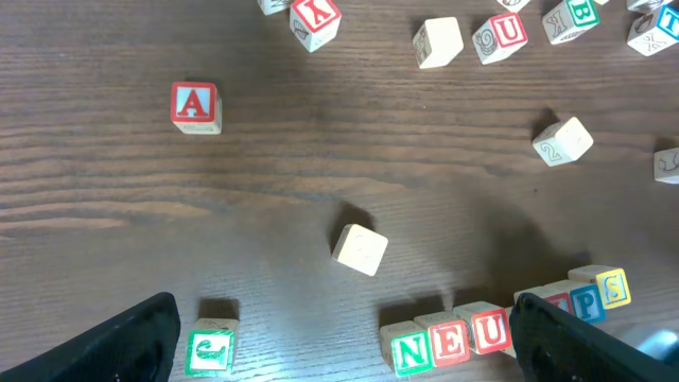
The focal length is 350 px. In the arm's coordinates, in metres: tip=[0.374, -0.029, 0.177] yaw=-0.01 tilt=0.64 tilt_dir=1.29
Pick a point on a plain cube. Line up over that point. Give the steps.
Plain cube: at (437, 41)
Going straight down, the gripper lands at: (295, 268)
Offset right in the picture ≈ 0.110 m
Offset up in the picture ≈ 0.188 m
Picture right, in the arm's axes = (cos(yaw), sin(yaw)) = (cos(-0.01), sin(-0.01)) = (1.000, -0.010)
Picture up, in the arm's axes = (-sin(yaw), cos(yaw)) = (0.010, 1.000)
Move = offset right · picture right + offset up · picture up = 0.110 · (1.000, -0.010) + 0.188 · (0.010, 1.000) = (0.112, 0.187) m
New position = tip + move = (0.374, -0.029) + (0.112, 0.187) = (0.486, 0.158) m
Length of the move = √(0.112² + 0.187²) = 0.218 m
Lined up already (within 0.02 m)? 0.218 ≥ 0.02, so no
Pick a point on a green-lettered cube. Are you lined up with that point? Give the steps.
Green-lettered cube: at (213, 334)
Going straight down, the gripper lands at: (295, 268)
Offset right in the picture ≈ -0.056 m
Offset up in the picture ≈ -0.042 m
Picture right, in the arm's axes = (cos(yaw), sin(yaw)) = (cos(-0.01), sin(-0.01)) = (1.000, -0.010)
Picture up, in the arm's axes = (-sin(yaw), cos(yaw)) = (0.010, 1.000)
Move = offset right · picture right + offset up · picture up = -0.056 · (1.000, -0.010) + (-0.042) · (0.010, 1.000) = (-0.056, -0.041) m
New position = tip + move = (0.374, -0.029) + (-0.056, -0.041) = (0.318, -0.070) m
Length of the move = √((-0.056)² + (-0.041)²) = 0.069 m
Lined up (within 0.02 m)? 0.069 ≥ 0.02, so no
